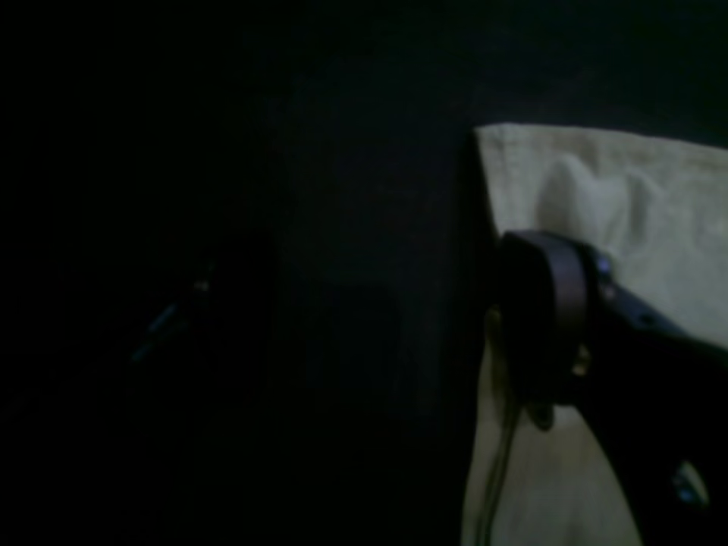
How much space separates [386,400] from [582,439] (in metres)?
0.085

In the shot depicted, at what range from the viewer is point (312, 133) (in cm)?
16.6

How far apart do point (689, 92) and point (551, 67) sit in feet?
0.228

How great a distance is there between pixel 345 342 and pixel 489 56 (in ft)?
0.444

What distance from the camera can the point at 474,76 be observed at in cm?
17.3

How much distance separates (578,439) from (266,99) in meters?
0.187

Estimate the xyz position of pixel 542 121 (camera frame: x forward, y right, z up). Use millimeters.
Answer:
(173, 77, 66)

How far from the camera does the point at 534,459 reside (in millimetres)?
161

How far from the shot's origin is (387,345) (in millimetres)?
162

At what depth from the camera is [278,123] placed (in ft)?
0.543

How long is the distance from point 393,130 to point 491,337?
0.093 m

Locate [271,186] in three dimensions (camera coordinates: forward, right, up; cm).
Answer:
(16.4, -3.5, 3.3)

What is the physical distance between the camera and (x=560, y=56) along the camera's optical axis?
176 millimetres

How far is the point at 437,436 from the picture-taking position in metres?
0.160

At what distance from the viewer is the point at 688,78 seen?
18.0 cm

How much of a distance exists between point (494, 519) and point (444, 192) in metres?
0.133

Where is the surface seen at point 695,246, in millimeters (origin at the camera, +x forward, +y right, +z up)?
(174, 149, 12)

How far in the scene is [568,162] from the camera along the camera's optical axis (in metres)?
0.172
